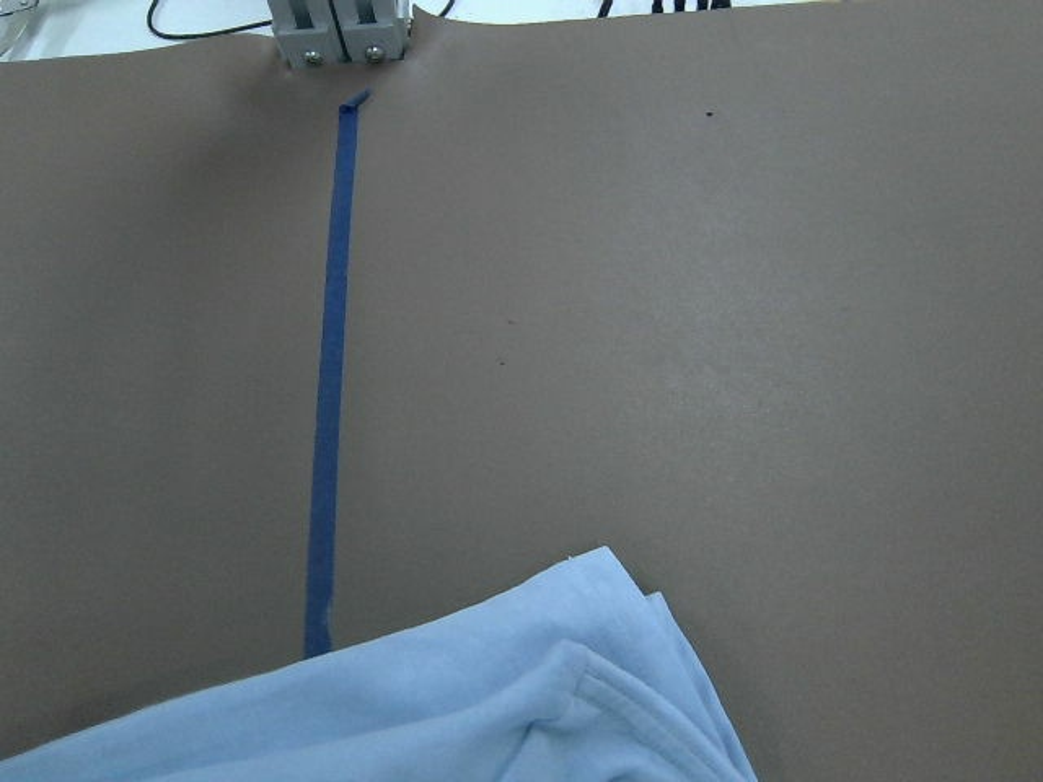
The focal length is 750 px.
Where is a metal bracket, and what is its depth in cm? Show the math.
Pixel: (316, 31)
Edge pixels: (274, 33), (408, 33)
Apparent size = 408 − 274 = 134 px
Real size ≈ 6.8 cm
Depth = focal length × real size / apparent size = 750 × 6.8 / 134 = 38.1 cm
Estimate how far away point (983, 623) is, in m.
0.270
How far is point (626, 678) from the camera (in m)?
0.262
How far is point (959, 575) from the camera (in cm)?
27.8
